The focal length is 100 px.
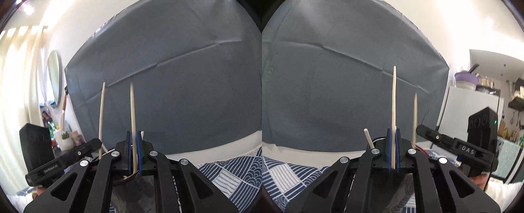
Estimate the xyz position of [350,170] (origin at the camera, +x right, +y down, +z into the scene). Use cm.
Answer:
(-3.3, 5.0, 6.2)

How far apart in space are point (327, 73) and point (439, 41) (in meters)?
0.697

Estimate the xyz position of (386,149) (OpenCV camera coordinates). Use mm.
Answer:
(-5, 37, 82)

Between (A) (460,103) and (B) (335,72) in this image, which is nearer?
(B) (335,72)

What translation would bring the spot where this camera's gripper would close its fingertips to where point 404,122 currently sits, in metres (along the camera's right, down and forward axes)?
(0.053, 0.040, 0.339)

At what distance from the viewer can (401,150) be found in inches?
3.19

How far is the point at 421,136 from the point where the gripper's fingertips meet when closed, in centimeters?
6.7

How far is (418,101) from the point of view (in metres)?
0.501

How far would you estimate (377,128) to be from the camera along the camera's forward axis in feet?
1.237

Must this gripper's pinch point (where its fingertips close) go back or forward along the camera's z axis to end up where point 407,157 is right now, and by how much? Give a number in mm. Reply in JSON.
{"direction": "back", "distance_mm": 57}

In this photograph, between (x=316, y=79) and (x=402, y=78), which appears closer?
(x=316, y=79)

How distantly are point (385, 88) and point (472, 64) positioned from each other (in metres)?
2.110

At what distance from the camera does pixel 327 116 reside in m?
0.245

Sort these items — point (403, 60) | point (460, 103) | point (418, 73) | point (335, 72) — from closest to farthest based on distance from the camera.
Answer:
1. point (335, 72)
2. point (403, 60)
3. point (418, 73)
4. point (460, 103)

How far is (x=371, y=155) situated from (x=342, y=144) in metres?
0.285

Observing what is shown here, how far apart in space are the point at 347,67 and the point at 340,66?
0.070 ft

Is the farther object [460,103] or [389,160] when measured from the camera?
[460,103]

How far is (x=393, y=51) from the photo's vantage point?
33.5 cm

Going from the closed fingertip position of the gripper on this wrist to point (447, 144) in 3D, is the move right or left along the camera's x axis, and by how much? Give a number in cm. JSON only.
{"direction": "right", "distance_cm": 8.5}

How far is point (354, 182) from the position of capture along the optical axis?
46mm

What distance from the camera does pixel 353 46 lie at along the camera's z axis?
241 mm

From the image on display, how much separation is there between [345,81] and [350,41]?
12.3cm

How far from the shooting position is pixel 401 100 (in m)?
0.420

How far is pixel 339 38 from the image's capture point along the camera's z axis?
207 millimetres

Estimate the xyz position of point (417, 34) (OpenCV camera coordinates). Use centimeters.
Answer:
(12.1, -35.3, 38.9)

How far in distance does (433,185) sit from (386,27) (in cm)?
41.6

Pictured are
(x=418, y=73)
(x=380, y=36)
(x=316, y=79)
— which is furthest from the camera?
(x=418, y=73)
